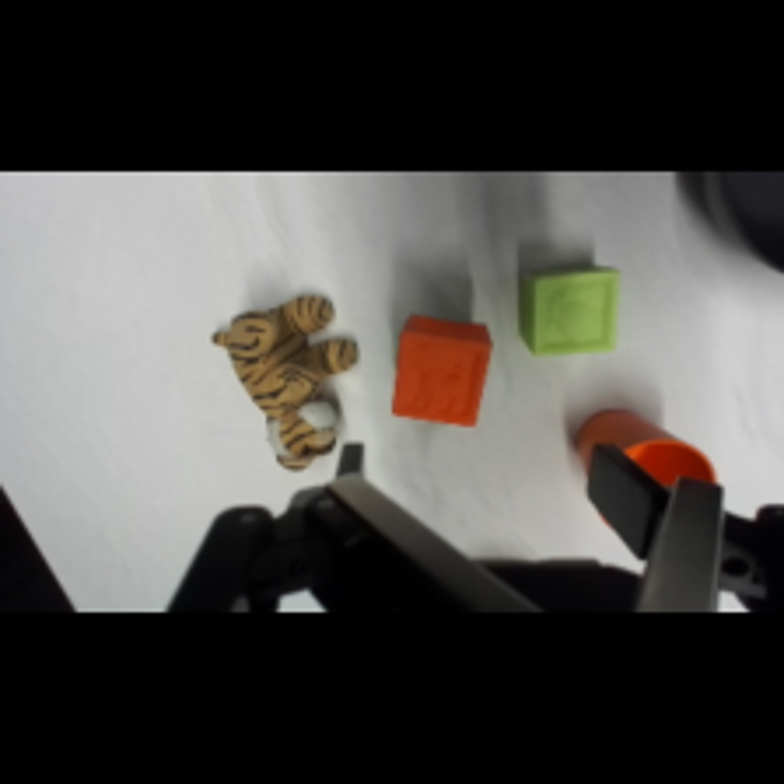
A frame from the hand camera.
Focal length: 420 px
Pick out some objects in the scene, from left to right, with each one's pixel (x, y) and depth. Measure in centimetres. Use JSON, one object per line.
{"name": "tiger plush toy", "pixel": [274, 358], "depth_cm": 31.7}
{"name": "red block", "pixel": [442, 362], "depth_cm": 29.4}
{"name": "green block", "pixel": [572, 313], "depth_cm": 28.8}
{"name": "orange cup", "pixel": [659, 453], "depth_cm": 33.6}

